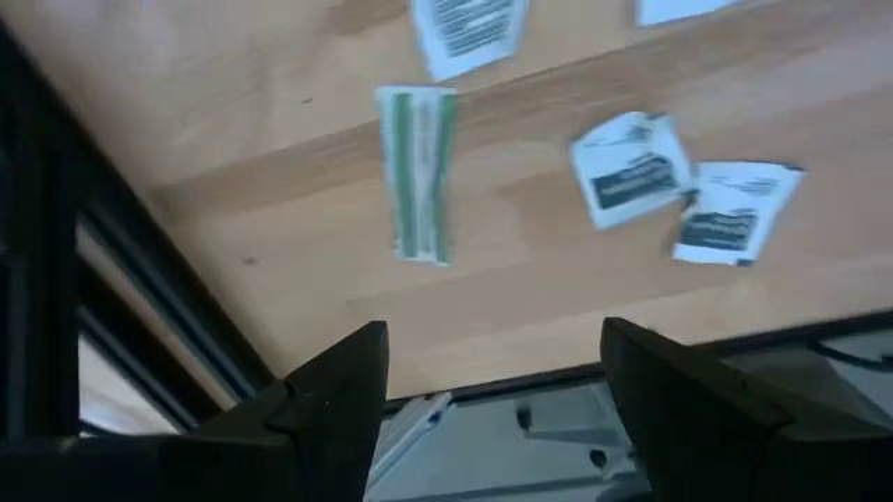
Gripper-to-long green-striped strip alignment offset, please.
[A] left: 27 mm, then up: 19 mm
[B] right: 27 mm, then up: 19 mm
-> [A]
how far ahead along the gripper direction is the long green-striped strip
[A] 218 mm
[B] 119 mm
-> [B]
